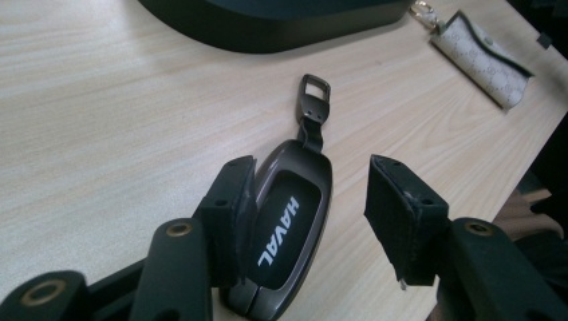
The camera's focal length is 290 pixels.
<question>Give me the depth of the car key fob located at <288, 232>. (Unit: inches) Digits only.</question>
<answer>5.2</answer>
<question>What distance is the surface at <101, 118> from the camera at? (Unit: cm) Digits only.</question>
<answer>14.0</answer>
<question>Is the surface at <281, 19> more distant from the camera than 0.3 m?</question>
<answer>no</answer>
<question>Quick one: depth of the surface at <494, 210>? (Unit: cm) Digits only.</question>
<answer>21.9</answer>
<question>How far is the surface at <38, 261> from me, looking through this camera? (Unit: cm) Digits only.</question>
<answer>10.8</answer>
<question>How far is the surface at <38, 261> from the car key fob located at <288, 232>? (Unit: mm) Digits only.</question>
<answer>97</answer>
